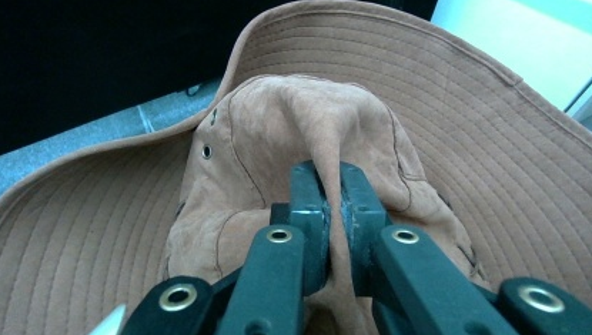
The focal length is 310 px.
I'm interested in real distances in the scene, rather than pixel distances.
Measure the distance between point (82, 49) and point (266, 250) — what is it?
53.57 inches

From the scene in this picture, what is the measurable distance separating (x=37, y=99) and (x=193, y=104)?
61.7 cm

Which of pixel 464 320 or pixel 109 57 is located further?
pixel 109 57

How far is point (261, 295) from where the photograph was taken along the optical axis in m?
0.06

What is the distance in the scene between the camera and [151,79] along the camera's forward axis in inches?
53.25

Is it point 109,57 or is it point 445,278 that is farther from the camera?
point 109,57

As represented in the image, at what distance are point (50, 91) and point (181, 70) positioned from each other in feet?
1.63

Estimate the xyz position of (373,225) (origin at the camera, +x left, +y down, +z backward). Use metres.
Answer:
(-0.020, 0.015, -0.079)

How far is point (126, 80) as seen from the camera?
4.248 ft

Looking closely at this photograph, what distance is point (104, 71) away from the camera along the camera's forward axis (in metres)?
1.22

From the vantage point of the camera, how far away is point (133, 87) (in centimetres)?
133.8

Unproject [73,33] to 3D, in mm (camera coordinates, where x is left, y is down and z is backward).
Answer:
(762, -459, -1052)

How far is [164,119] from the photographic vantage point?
1.52 meters

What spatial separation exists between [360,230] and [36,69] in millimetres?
1413

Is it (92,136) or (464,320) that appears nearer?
(464,320)

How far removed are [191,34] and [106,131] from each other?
64.1 cm

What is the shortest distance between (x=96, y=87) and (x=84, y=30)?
0.835 feet

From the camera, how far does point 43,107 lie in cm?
121.0

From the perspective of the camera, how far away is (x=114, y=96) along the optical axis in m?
1.32

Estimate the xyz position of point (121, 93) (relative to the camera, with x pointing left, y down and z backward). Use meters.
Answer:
(0.753, -0.321, -1.335)

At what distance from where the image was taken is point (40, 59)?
1.06 m
